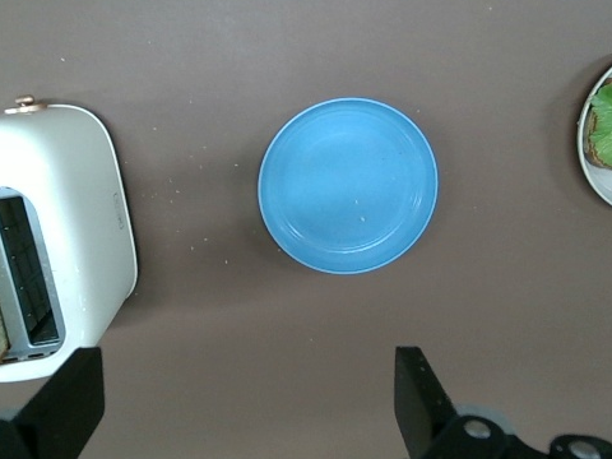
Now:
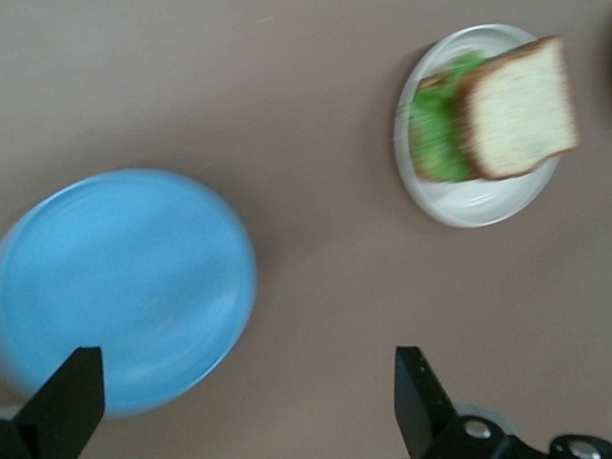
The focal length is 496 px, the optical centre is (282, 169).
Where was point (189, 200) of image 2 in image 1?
[402, 133]
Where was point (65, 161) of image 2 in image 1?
[323, 86]
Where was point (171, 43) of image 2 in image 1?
[415, 15]
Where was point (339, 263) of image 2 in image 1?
[503, 215]
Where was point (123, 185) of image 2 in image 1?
[359, 110]
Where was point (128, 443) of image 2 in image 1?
[311, 302]
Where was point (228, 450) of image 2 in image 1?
[379, 336]
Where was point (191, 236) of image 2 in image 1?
[396, 160]
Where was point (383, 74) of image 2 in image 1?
[577, 68]
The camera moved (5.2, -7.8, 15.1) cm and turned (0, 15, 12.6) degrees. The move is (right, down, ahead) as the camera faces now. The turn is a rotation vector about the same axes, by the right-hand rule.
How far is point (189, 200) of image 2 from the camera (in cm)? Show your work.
Match in image 1: (402, 133)
Lens distortion: small
Corrected for the turn = (402, 133) rotated by (0, -15, -12.6) degrees = (261, 123)
Parallax in y = 123 − 200 = -77 px
Pixels from centre = 123 − 169 = -46 px
Depth = (focal length × move down − pixels from centre × move ahead) / parallax = (496 × (-7.8) − (-46) × 15.1) / (-77) = (-3868.8 − (-694.6)) / (-77) = -3174.2 / (-77) = 41.2 cm
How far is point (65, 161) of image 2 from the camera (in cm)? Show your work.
Match in image 1: (323, 86)
Lens distortion: small
Corrected for the turn = (323, 86) rotated by (0, -15, -12.6) degrees = (173, 92)
Parallax in x = 173 − 65 = 108 px
Pixels from centre = 173 − 282 = -109 px
Depth = (focal length × move right − pixels from centre × move ahead) / parallax = (496 × 5.2 − (-109) × 15.1) / 108 = (2579.2 − (-1645.9)) / 108 = 4225.1 / 108 = 39.1 cm
